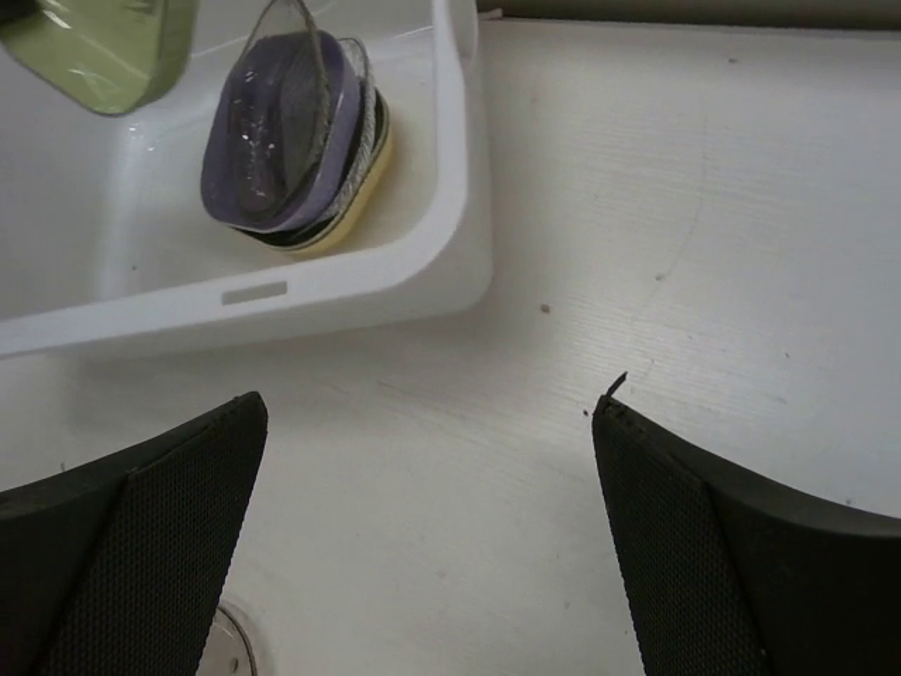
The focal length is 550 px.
L/R of the glossy green plate at (114,55) w.r.t. gripper: left
the glossy green plate at (114,55) depth (from camera) (cm): 28.5
